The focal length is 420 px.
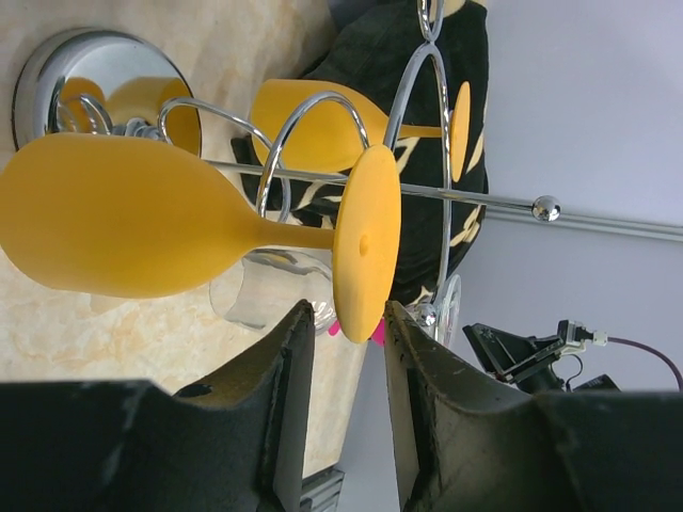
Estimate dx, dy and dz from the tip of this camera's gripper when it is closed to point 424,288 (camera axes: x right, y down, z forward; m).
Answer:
(0.161, 0.048, 0.729)

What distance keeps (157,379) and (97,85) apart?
0.262 meters

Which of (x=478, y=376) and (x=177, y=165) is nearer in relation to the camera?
(x=478, y=376)

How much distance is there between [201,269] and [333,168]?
0.206m

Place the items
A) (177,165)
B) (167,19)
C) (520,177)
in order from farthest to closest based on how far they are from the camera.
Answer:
(520,177), (167,19), (177,165)

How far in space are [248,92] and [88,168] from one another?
1.034 ft

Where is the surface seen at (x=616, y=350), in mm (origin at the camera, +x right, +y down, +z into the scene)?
(600, 209, 919)

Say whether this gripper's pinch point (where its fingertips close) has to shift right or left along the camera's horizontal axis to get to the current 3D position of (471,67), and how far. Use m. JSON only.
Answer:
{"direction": "right", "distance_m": 0.154}

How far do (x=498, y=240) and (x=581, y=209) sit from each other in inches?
7.92

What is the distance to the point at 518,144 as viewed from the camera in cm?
81.8

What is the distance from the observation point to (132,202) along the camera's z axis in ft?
0.539

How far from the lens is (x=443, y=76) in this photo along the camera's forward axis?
0.824 ft

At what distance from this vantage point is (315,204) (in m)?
0.513

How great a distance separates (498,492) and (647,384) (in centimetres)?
108.0

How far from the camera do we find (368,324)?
16.6 cm

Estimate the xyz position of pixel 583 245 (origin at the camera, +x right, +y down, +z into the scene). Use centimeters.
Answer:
(57.4, -2.6, 100.7)

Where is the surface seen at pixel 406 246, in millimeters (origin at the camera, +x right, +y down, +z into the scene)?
(94, -15, 663)

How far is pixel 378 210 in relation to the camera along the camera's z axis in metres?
0.160

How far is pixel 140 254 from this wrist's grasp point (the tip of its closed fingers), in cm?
8.9

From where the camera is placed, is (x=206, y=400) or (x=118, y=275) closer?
(x=206, y=400)

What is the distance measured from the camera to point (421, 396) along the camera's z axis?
68 millimetres

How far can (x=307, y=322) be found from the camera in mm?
124

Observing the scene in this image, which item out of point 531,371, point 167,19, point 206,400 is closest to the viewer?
point 206,400

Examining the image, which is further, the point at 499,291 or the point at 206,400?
the point at 499,291

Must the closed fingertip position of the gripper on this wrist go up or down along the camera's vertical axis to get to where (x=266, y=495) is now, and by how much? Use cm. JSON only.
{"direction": "down", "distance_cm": 2.3}

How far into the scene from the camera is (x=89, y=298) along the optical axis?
1.042 ft

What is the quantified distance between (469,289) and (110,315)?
0.883 m
